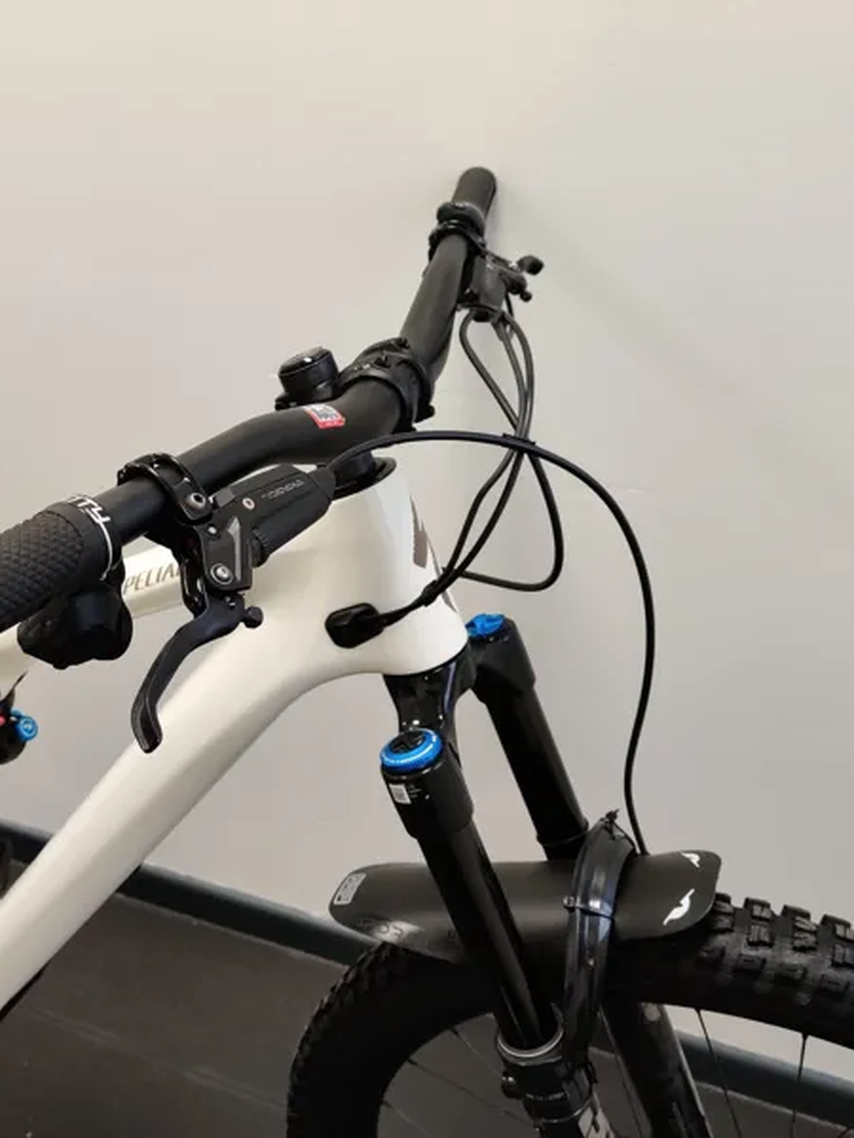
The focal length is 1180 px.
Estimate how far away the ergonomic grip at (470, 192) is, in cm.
93.6
